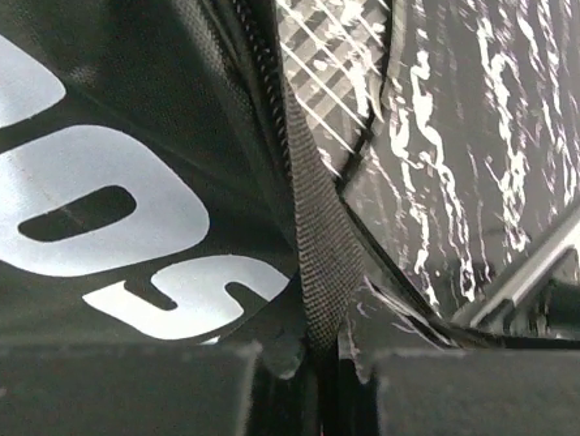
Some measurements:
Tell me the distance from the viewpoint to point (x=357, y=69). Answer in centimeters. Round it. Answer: 37 cm.
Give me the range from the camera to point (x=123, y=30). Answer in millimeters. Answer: 238 mm.
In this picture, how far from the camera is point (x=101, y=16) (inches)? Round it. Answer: 9 in.
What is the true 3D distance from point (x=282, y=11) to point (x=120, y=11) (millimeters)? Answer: 118 mm.
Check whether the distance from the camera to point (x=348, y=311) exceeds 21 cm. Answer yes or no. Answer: No.
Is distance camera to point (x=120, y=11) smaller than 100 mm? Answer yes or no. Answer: No.
